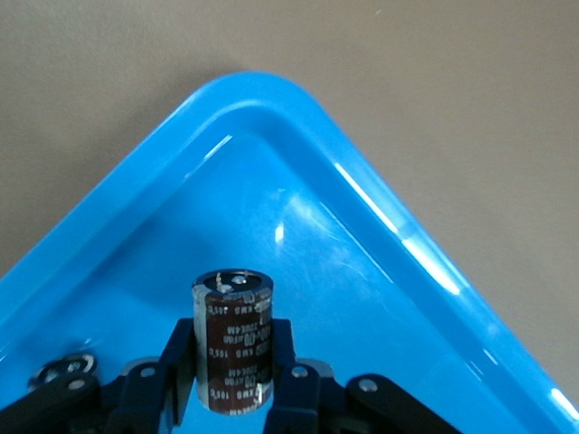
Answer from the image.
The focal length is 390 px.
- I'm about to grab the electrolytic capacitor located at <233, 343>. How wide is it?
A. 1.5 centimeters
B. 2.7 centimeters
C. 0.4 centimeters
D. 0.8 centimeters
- B
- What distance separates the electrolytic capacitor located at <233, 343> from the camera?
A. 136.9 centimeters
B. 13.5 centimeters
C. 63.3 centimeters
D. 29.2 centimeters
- B
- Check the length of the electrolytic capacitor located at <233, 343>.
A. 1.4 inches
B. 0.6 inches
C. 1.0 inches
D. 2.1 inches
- D
